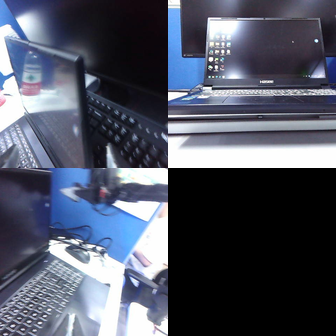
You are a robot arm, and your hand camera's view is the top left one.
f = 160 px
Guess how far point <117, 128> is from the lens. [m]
0.311

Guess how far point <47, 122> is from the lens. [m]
0.291

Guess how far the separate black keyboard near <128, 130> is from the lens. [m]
0.302

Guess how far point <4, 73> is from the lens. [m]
0.734

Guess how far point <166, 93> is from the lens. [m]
0.192

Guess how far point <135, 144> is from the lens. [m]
0.281

